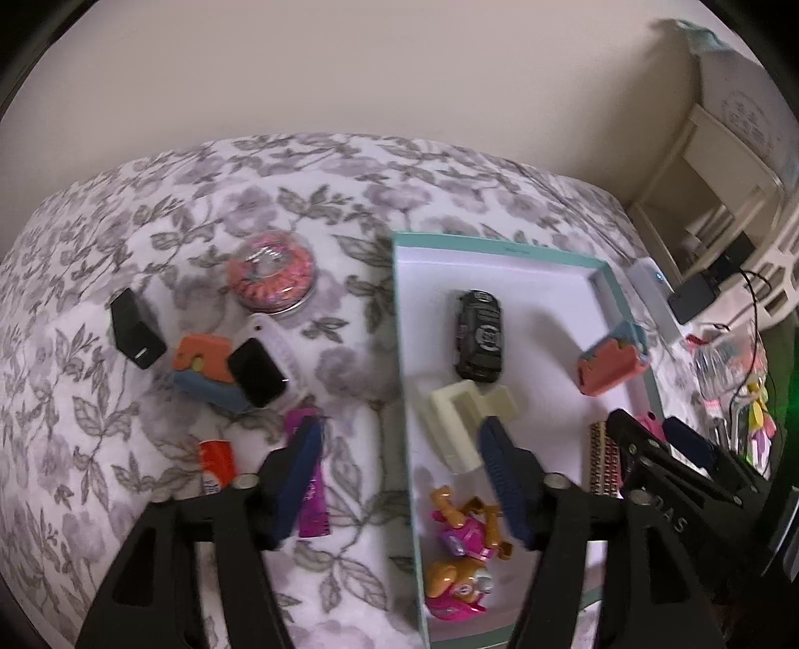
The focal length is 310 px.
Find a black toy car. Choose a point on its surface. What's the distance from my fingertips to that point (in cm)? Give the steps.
Where the fingertips would meet: at (397, 423), depth ~ 13.1 cm
Black toy car: at (478, 336), depth ~ 19.8 cm
Forward = object depth - fingertip depth = 19.8 - 13.1 = 6.7 cm
Right of the fingertips ~ 5.3 cm
Down from the fingertips ~ -4.0 cm
Distance = sqrt(forward**2 + right**2 + down**2) = sqrt(6.7**2 + 5.3**2 + (-4.0)**2) = 9.4 cm
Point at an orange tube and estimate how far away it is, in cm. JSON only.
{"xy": [216, 462], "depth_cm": 14.8}
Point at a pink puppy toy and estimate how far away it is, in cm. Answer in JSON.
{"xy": [462, 554], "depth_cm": 13.9}
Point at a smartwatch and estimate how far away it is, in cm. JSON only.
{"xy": [260, 372], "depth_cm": 15.8}
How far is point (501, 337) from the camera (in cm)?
20.0
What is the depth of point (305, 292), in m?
0.217
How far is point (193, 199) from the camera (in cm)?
27.1
